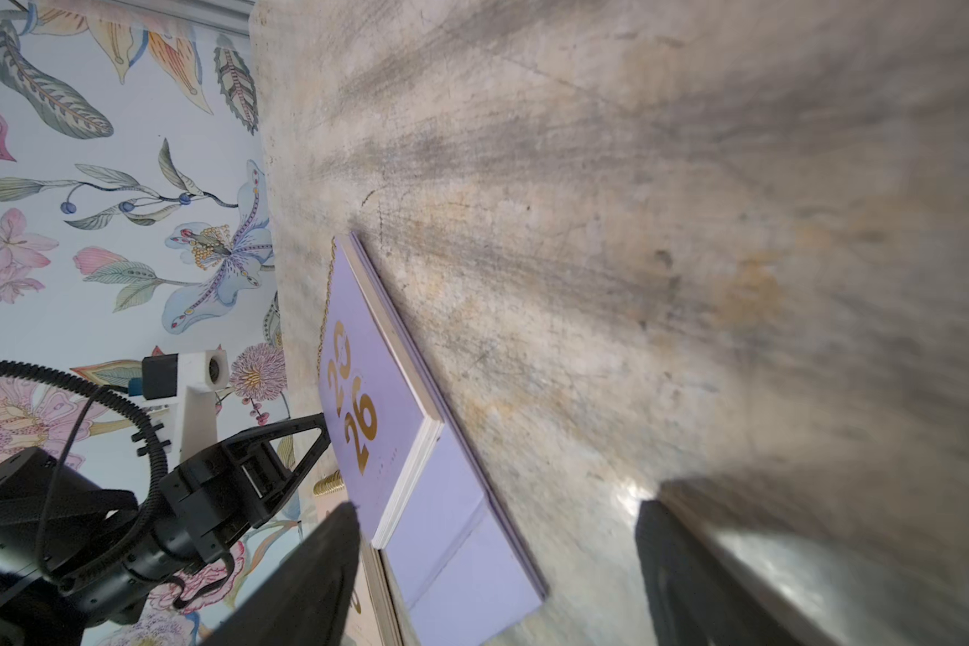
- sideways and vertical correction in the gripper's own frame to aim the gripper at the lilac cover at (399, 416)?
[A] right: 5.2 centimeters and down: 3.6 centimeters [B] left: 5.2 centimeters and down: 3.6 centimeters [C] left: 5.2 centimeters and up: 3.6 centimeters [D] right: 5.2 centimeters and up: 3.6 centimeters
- B
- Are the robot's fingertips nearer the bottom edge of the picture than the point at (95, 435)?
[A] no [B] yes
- B
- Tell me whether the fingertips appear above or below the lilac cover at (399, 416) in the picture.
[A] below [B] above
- A
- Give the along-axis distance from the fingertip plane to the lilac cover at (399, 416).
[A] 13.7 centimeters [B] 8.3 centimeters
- B
